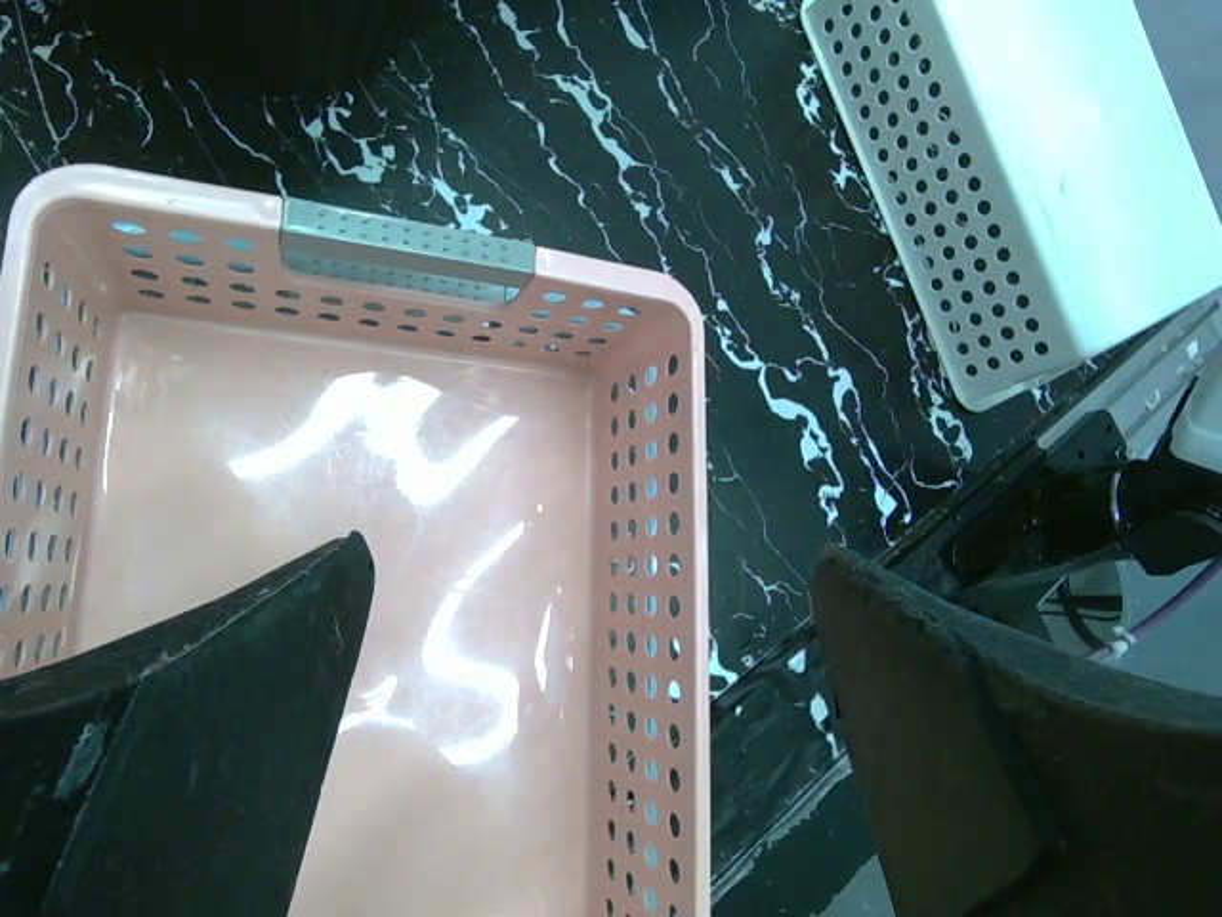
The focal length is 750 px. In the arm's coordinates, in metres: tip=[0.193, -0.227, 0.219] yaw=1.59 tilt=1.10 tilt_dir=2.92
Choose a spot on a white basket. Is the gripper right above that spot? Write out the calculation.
White basket: pixel (1028, 161)
Spot straight below the gripper: (416, 577)
Error right in the image ≈ 0.318 m
Error up in the image ≈ 0.235 m
Image right, in the arm's axes = (cos(yaw), sin(yaw)) = (cos(1.59), sin(1.59)) = (-0.019, 1.000)
Image up, in the arm's axes = (-sin(yaw), cos(yaw)) = (-1.000, -0.019)
Move = error right * image right + error up * image up = 0.318 * (-0.019, 1.000) + 0.235 * (-1.000, -0.019) = (-0.241, 0.314) m
Goal = tip + move = (0.193, -0.227) + (-0.241, 0.314) = (-0.048, 0.087) m
Distance to move = sqrt((-0.241)^2 + 0.314^2) = 0.396 m
Lined up (within 0.02 m)? 0.396 >= 0.02, so no
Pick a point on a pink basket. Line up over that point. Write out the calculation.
Pink basket: pixel (218, 405)
Spot straight below the gripper: (416, 577)
Error right in the image ≈ -0.079 m
Error up in the image ≈ 0.063 m
Image right, in the arm's axes = (cos(yaw), sin(yaw)) = (cos(1.59), sin(1.59)) = (-0.019, 1.000)
Image up, in the arm's axes = (-sin(yaw), cos(yaw)) = (-1.000, -0.019)
Move = error right * image right + error up * image up = -0.079 * (-0.019, 1.000) + 0.063 * (-1.000, -0.019) = (-0.061, -0.080) m
Goal = tip + move = (0.193, -0.227) + (-0.061, -0.080) = (0.132, -0.307) m
Distance to move = sqrt((-0.061)^2 + (-0.080)^2) = 0.101 m
Lined up before the move (within 0.02 m)? 0.101 >= 0.02, so no
